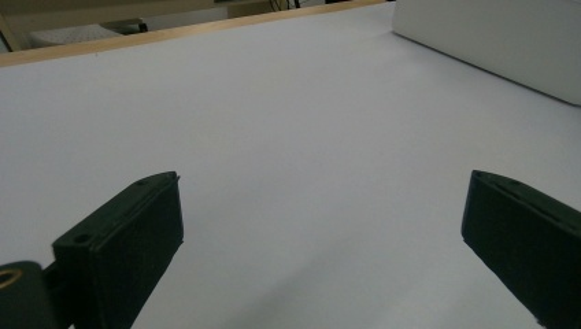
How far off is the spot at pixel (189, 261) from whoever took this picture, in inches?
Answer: ~6.1 inches.
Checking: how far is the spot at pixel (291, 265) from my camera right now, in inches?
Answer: ~6.2 inches.
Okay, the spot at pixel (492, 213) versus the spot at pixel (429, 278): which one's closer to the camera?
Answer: The spot at pixel (492, 213).
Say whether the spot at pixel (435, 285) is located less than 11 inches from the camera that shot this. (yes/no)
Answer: Yes.
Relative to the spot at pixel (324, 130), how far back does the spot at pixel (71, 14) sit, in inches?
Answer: ~34.1 inches.
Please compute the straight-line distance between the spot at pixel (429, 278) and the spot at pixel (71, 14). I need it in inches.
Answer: ~57.3 inches.
